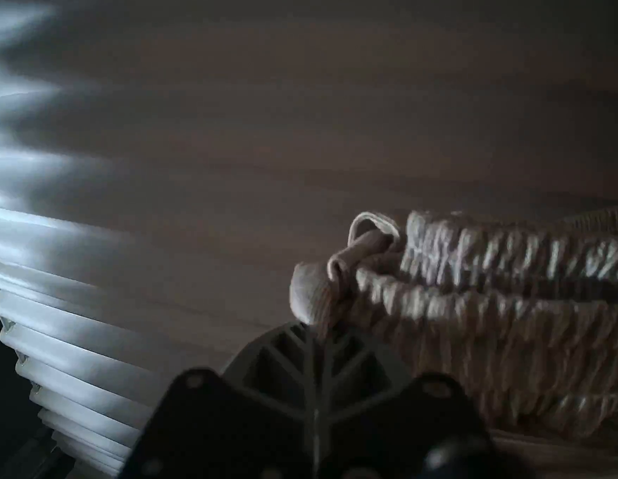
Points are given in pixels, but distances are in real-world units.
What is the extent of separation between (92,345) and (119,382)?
20.0cm

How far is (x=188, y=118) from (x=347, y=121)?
0.39 meters

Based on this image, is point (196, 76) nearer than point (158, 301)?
Yes

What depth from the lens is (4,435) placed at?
79.85 inches

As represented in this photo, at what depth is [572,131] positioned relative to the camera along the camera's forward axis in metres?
0.62

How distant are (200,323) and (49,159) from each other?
0.73 meters

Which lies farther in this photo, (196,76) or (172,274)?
(172,274)

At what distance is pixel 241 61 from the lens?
710mm

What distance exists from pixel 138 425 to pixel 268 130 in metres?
1.48

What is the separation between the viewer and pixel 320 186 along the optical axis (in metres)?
0.80

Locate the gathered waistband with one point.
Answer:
[553,299]

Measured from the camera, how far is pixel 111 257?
3.585 feet

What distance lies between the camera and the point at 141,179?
0.93 meters

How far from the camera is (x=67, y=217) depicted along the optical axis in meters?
1.08

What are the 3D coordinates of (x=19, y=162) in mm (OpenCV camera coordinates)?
(-1022, -259, 1070)

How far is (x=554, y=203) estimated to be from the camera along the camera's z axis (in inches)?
27.04

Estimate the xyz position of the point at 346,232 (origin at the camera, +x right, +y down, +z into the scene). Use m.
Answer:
(0.090, -0.016, 0.830)

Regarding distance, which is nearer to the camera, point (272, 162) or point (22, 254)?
point (272, 162)
